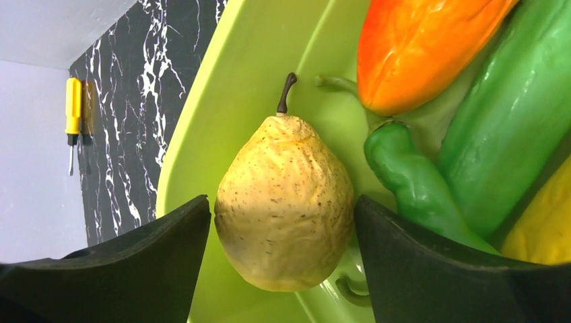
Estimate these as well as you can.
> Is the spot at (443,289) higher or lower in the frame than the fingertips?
Lower.
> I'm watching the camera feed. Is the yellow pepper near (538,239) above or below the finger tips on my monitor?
Below.
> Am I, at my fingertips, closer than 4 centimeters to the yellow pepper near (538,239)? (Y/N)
N.
